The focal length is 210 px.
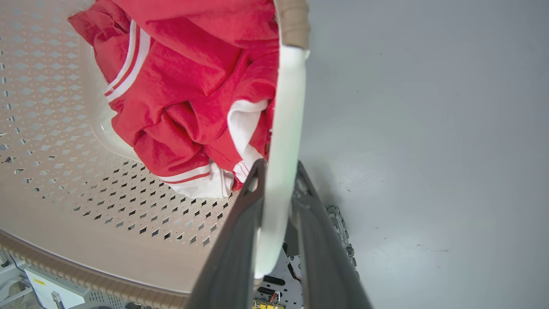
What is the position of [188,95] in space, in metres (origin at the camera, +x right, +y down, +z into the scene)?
(-0.065, -0.045, 0.164)

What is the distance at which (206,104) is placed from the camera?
6.56 inches

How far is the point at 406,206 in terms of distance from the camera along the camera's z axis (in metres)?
0.40

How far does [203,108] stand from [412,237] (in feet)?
1.55

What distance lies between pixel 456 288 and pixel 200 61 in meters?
0.65

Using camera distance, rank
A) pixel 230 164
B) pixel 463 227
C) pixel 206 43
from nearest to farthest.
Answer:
pixel 206 43
pixel 230 164
pixel 463 227

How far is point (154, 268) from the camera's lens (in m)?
0.16

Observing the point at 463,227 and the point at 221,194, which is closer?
the point at 221,194

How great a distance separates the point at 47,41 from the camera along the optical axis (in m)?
0.21

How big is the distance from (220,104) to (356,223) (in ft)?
1.29

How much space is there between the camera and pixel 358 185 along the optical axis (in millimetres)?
409

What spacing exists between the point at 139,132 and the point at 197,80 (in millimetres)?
81

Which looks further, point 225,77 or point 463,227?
point 463,227

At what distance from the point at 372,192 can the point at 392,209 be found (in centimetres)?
5.3

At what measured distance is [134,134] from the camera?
0.615ft

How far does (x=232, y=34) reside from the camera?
13.1 cm

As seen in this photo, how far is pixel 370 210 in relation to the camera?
41.9 cm

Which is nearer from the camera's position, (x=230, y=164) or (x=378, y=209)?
(x=230, y=164)

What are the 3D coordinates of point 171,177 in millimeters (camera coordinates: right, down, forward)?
(-93, 23, 196)

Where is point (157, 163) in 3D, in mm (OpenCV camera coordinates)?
(-102, 9, 189)

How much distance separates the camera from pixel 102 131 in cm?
26.5

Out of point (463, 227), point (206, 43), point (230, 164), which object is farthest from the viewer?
point (463, 227)

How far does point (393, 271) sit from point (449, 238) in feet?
0.44
